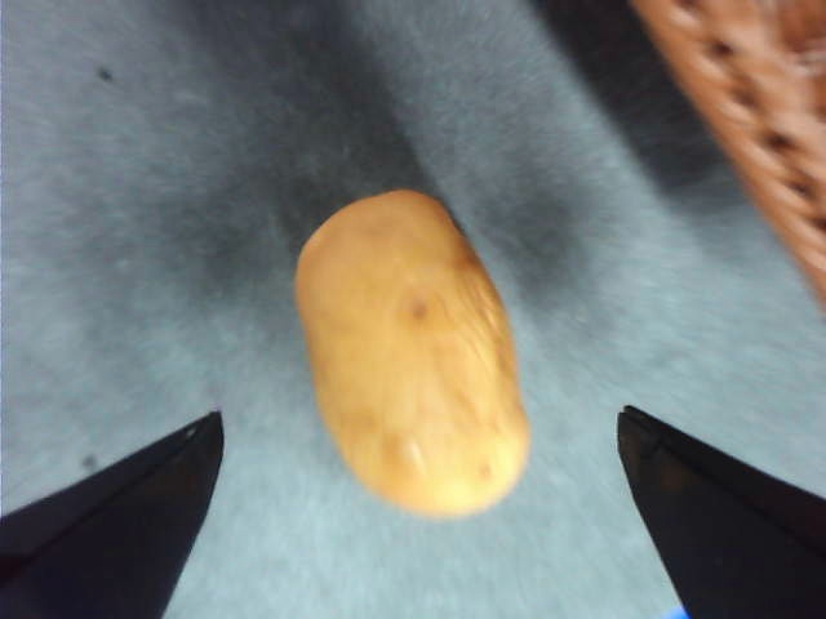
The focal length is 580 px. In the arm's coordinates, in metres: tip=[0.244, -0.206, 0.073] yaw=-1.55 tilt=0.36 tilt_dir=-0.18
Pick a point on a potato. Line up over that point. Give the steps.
Potato: pixel (411, 351)
Going straight down, the gripper lands at: (419, 421)
Gap right in the image ≈ -0.002 m
Gap up in the image ≈ 0.017 m
Image right, in the arm's axes = (cos(yaw), sin(yaw)) = (cos(-1.55), sin(-1.55)) = (0.021, -1.000)
Image up, in the arm's axes = (-sin(yaw), cos(yaw)) = (1.000, 0.021)
Move = gap right · image right + gap up · image up = -0.002 · (0.021, -1.000) + 0.017 · (1.000, 0.021) = (0.017, 0.002) m
Goal = tip + move = (0.244, -0.206) + (0.017, 0.002) = (0.261, -0.204) m
Distance to move = √(0.017² + 0.002²) = 0.017 m
Already lined up (within 0.02 m)? 0.017 < 0.02, so yes
